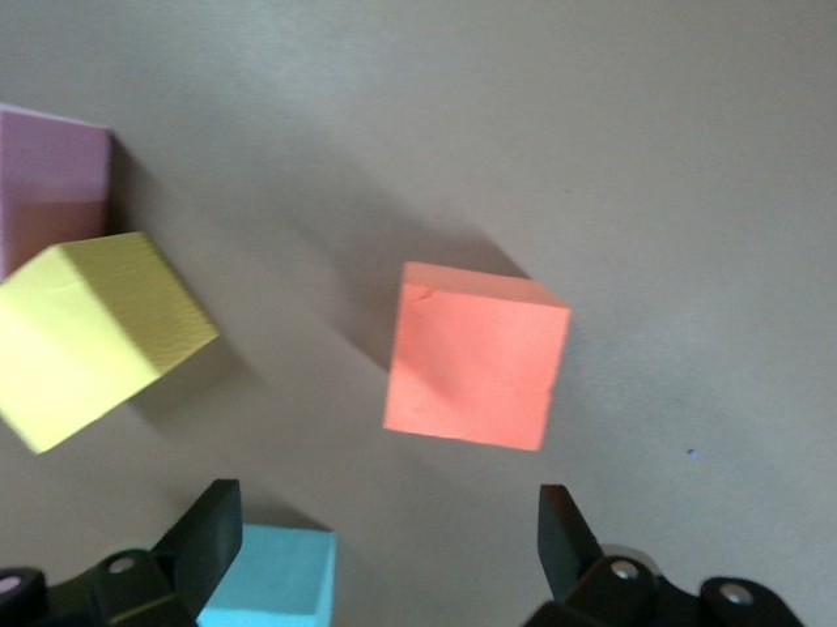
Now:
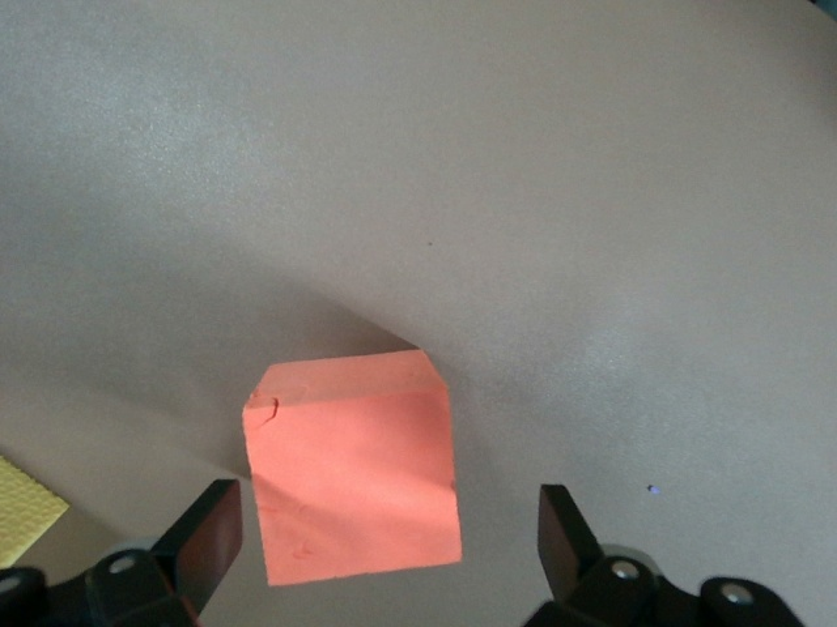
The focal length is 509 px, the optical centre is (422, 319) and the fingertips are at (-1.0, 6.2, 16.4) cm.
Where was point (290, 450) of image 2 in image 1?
[432, 326]
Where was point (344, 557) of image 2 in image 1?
[448, 421]
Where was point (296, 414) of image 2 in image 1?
[443, 300]
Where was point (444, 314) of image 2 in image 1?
[562, 255]
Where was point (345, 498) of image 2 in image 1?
[464, 376]
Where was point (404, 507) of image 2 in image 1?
[507, 395]
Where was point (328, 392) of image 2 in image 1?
[468, 291]
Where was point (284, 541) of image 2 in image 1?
[406, 396]
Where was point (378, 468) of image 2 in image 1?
[496, 359]
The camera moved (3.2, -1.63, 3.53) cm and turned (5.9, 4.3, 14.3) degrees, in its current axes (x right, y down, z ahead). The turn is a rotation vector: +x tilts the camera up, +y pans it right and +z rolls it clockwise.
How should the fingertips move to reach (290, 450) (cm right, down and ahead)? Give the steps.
Match in image 1: (432, 326)
Lens distortion: small
Without the rotation = (432, 326) rotated by (-5.9, -4.3, -14.3) degrees = (402, 380)
Parallax in x = 402 - 290 = 112 px
Pixels from centre = 402 - 422 = -20 px
Depth = (focal length · move right - pixels from centre · move ahead) / parallax = (509 · 3.2 - (-20) · 3.53) / 112 = (1628.8 - (-70.6)) / 112 = 1699.4 / 112 = 15.2 cm
Right of the camera = (x - centre x) · depth / focal length = (290 - 422) · 15.2 / 509 = -3.9 cm
Down from the camera = (y - centre y) · depth / focal length = (450 - 319) · 15.2 / 509 = 3.9 cm
From the fingertips = (right, down, depth) - fingertips = (-3.9, 3.9, 15.2) - (-1.0, 6.2, 16.4) = (-2.9, -2.3, -1.2) cm
Is that point where the fingertips would close? no
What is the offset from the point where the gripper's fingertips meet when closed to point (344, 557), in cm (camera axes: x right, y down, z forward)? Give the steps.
Match in image 1: (448, 421)
Lens distortion: small
Without the rotation = (448, 421) rotated by (-5.9, -4.3, -14.3) degrees = (442, 471)
Parallax in x = 442 - 344 = 98 px
Pixels from centre = 442 - 422 = 20 px
Depth = (focal length · move right - pixels from centre · move ahead) / parallax = (509 · 3.2 - 20 · 3.53) / 98 = (1628.8 - 70.6) / 98 = 1558.2 / 98 = 15.9 cm
Right of the camera = (x - centre x) · depth / focal length = (344 - 422) · 15.9 / 509 = -2.4 cm
Down from the camera = (y - centre y) · depth / focal length = (557 - 319) · 15.9 / 509 = 7.4 cm
From the fingertips = (right, down, depth) - fingertips = (-2.4, 7.4, 15.9) - (-1.0, 6.2, 16.4) = (-1.4, 1.2, -0.5) cm
Is that point where the fingertips would close? maybe
